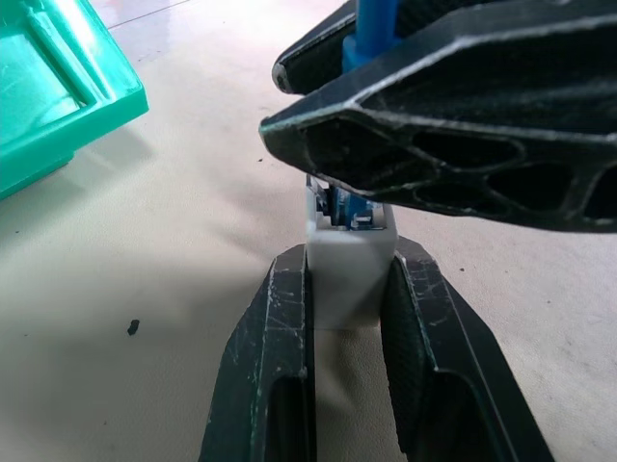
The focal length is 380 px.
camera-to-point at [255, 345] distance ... 61 millimetres.
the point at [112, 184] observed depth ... 123 millimetres.
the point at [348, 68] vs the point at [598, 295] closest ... The point at [348, 68].
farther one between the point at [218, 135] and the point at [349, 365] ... The point at [218, 135].
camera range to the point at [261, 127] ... 66 millimetres.
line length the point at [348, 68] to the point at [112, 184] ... 92 millimetres.
